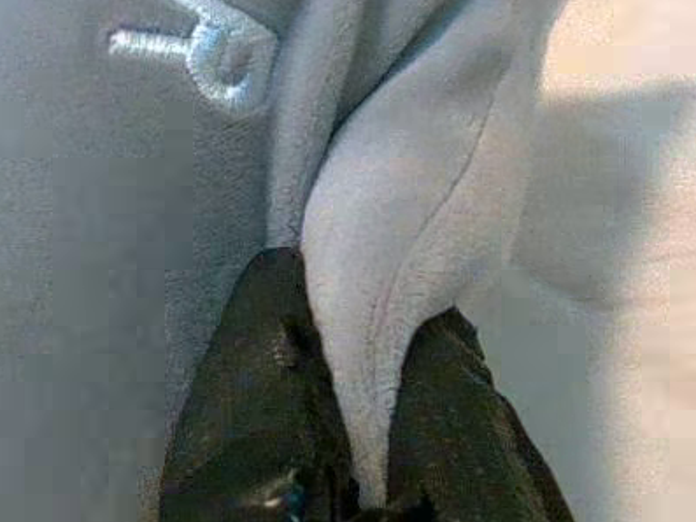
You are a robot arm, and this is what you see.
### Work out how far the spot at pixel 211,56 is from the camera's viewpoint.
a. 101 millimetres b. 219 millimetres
a

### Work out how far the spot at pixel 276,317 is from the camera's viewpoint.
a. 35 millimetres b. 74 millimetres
b

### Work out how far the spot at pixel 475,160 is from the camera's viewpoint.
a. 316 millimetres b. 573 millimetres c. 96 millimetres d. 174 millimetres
c

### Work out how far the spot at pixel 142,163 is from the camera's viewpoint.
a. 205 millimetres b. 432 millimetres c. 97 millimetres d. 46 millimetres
c

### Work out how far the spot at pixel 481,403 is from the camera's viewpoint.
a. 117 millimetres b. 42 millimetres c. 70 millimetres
c

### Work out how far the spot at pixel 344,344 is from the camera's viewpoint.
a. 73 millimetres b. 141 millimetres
a

